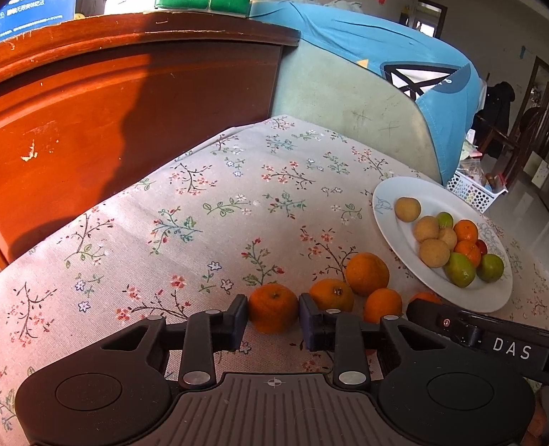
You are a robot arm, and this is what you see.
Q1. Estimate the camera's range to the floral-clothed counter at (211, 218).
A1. 22.7 cm

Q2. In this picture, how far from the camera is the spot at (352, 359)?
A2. 6.6 cm

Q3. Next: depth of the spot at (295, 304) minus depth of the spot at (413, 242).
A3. -9.4 cm

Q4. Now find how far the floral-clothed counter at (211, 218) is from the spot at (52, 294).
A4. 14.9 cm

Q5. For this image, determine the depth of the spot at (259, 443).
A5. 3.7 cm

